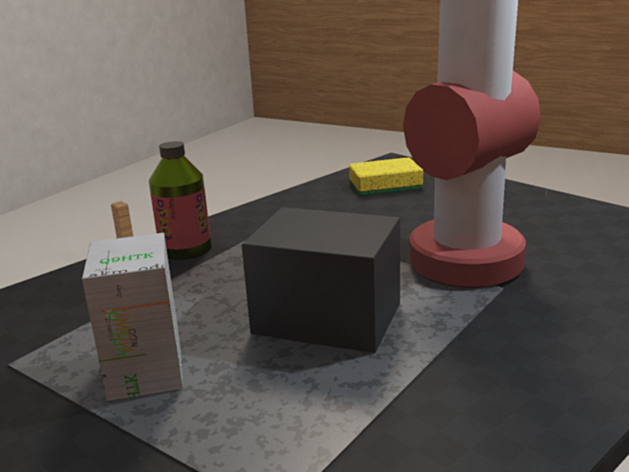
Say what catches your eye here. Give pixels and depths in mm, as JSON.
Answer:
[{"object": "sponge", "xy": [385, 176], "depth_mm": 1031}, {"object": "bottle", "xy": [180, 204], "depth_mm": 829}, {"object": "box", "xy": [133, 315], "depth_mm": 567}]

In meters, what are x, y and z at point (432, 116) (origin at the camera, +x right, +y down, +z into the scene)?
(0.121, -0.123, 0.707)

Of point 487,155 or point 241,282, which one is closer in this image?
point 487,155

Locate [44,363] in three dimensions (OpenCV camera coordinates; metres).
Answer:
(-0.257, 0.121, 0.653)

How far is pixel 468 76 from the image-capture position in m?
0.683

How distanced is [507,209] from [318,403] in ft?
1.631

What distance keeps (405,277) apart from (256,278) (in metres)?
0.202

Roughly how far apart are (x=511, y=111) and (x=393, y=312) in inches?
9.36

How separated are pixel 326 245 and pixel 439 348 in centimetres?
14.4

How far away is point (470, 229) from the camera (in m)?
0.746

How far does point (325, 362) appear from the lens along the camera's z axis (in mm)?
631

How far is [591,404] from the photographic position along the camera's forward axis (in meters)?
0.560

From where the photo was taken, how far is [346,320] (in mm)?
637

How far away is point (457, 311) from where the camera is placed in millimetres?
704

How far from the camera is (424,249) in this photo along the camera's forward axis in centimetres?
76.2

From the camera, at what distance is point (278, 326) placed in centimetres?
66.7

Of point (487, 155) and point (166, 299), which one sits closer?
point (166, 299)
